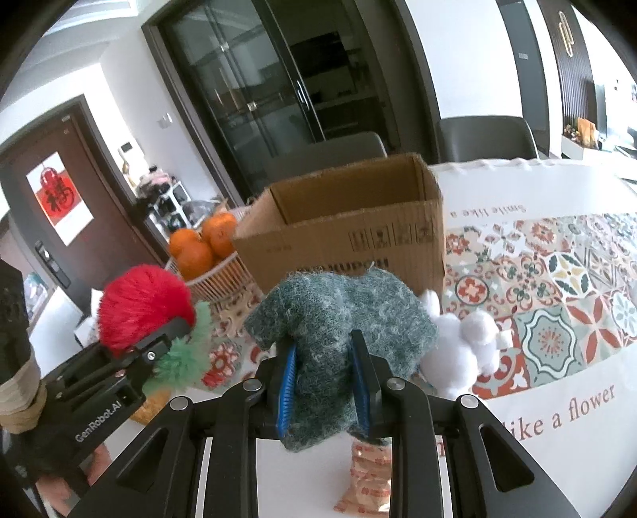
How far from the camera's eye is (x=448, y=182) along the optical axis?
1.607ft

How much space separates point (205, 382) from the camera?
321 mm

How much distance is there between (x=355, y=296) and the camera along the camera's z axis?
12.5 cm

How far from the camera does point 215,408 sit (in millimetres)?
70

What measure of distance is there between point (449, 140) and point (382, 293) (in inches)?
27.00

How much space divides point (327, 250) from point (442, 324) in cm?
13.8

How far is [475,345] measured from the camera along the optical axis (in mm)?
187

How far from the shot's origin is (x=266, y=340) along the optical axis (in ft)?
0.36

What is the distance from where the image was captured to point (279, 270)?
0.934 ft

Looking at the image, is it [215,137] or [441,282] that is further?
[215,137]

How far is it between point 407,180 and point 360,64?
3.22 m

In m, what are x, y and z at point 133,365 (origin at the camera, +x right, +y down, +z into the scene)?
(-0.099, 0.047, 0.094)

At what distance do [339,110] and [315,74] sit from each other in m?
0.63

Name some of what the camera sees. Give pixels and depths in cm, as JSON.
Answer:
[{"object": "white plush", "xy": [462, 350], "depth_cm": 18.9}, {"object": "open brown cardboard box", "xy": [358, 239], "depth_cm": 23.3}, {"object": "grey-green knitted toy", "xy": [342, 318], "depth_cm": 11.1}]

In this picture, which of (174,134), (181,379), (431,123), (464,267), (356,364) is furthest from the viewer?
(174,134)

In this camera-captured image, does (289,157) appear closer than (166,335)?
No

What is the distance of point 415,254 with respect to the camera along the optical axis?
0.763 ft

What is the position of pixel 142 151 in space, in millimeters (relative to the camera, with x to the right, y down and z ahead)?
(-1476, -1007, 1421)
